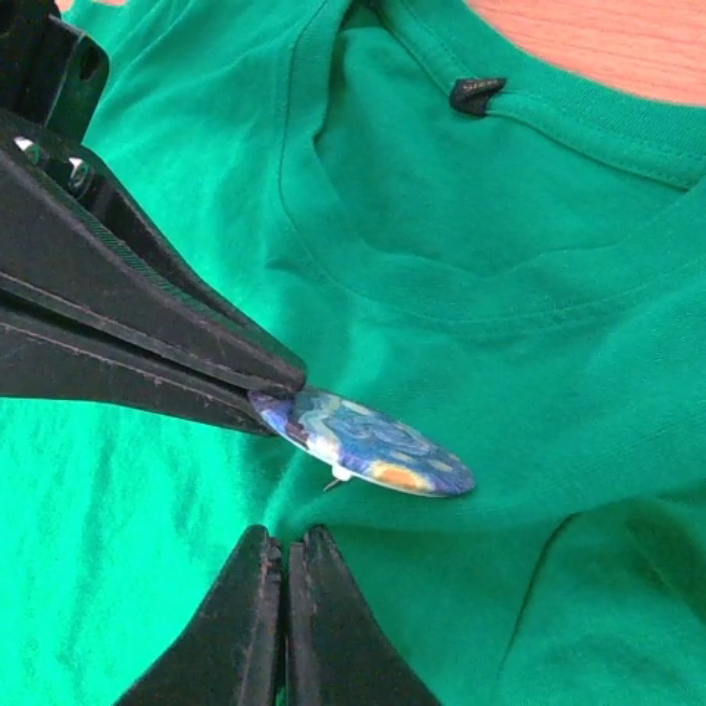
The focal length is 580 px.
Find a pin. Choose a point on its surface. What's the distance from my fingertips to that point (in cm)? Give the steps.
Where the fingertips would meet: pixel (287, 546), depth ~ 9.6 cm
Pin: pixel (365, 444), depth ~ 9.5 cm
Forward = object depth - fingertip depth = 9.5 - 9.6 = -0.1 cm
Right of the fingertips ~ 1.3 cm
Down from the fingertips ~ -1.7 cm
Straight-line distance = sqrt(forward**2 + right**2 + down**2) = sqrt((-0.1)**2 + 1.3**2 + (-1.7)**2) = 2.1 cm
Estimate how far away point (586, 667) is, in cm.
12.6
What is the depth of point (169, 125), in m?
0.260
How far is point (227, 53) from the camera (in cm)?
25.8
